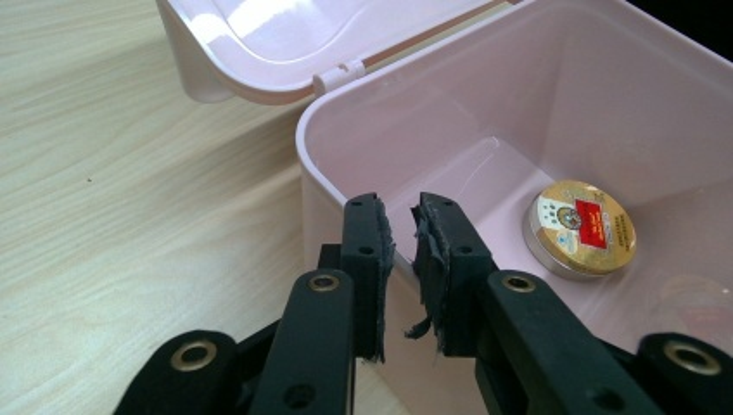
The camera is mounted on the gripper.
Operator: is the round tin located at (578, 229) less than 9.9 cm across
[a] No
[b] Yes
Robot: [b] Yes
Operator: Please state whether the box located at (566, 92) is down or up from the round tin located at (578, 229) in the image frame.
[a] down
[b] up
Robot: [b] up
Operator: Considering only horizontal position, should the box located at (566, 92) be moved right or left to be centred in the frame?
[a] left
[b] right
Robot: [a] left
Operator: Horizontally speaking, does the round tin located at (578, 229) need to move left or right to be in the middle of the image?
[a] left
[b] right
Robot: [a] left
